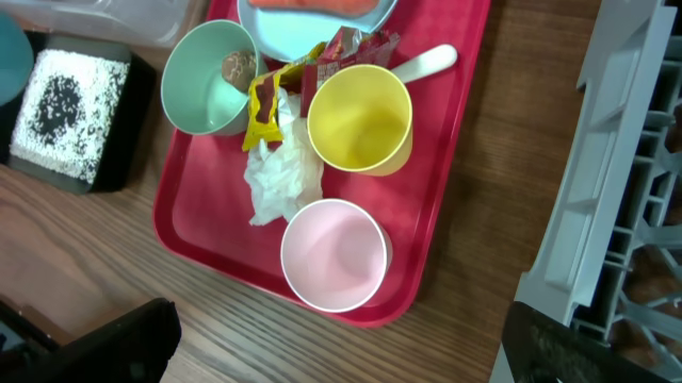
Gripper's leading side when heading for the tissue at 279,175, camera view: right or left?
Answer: left
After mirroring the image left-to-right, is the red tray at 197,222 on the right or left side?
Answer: right
